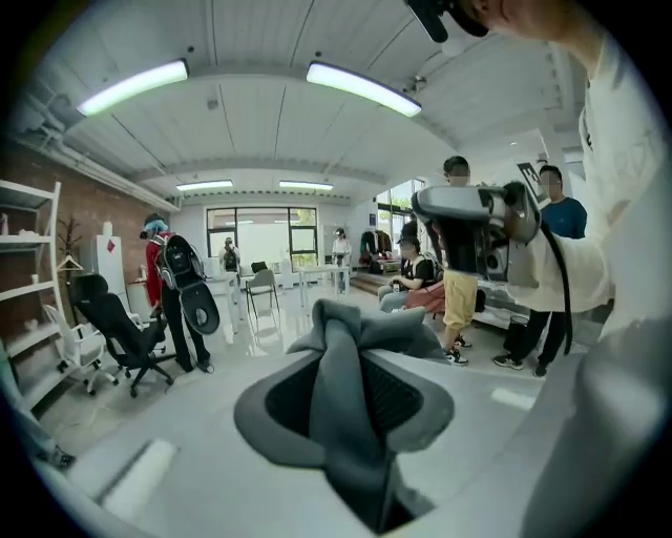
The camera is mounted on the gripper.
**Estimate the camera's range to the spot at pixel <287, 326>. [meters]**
2.21 meters

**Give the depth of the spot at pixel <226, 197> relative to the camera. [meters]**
3.85 meters

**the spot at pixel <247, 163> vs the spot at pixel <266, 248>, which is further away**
the spot at pixel <266, 248>

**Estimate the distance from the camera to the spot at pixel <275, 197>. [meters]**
4.41 meters

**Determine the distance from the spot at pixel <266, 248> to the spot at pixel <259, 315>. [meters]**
2.79 meters

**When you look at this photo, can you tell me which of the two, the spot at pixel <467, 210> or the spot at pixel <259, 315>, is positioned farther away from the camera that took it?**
the spot at pixel <259, 315>

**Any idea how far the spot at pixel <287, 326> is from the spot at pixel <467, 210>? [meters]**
2.43 meters

